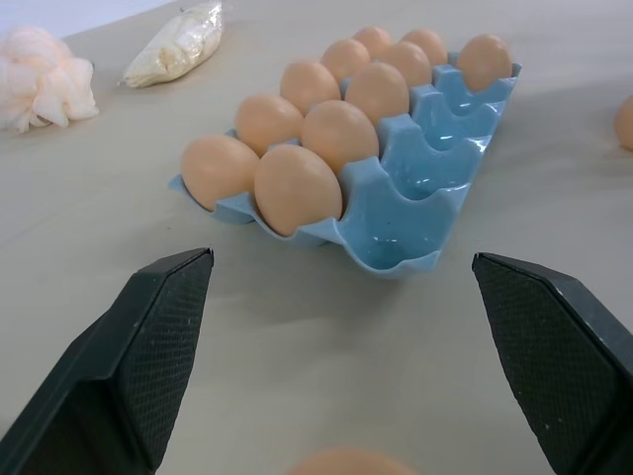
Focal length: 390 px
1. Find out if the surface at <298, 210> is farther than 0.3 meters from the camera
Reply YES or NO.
NO.
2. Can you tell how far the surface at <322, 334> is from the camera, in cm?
16 centimeters.
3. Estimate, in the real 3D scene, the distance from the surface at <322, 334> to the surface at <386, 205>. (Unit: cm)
6 centimeters.
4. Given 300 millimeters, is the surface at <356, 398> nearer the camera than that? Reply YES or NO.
YES.
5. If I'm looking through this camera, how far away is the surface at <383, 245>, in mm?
176 millimeters.
